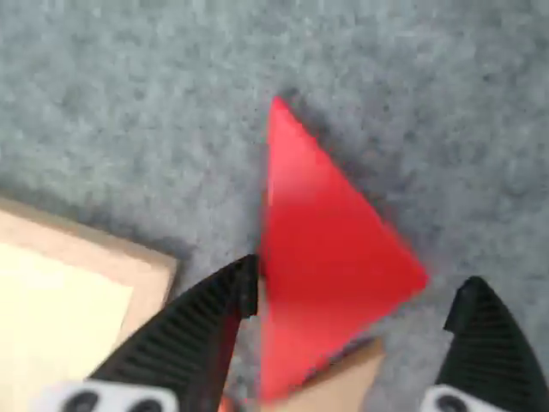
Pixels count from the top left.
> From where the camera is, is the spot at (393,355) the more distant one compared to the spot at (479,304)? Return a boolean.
True
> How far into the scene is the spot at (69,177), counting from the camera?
12 centimetres.
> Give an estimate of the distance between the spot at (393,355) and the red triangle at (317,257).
5 centimetres.
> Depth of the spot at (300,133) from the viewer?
11 centimetres.
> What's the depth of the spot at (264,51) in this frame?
11 centimetres.
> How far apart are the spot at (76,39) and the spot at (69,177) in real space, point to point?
4 centimetres.
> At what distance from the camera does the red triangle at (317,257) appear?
11 centimetres.
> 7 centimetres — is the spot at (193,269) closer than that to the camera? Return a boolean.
False
